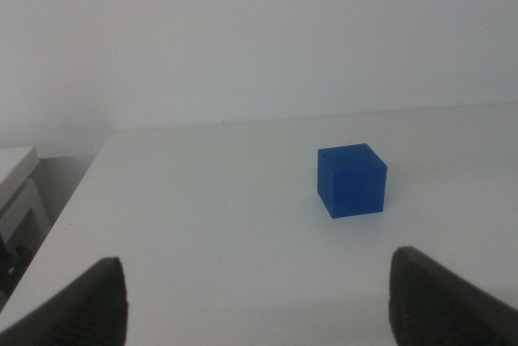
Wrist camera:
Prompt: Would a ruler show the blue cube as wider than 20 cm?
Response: No

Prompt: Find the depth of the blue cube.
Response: 39.6 cm

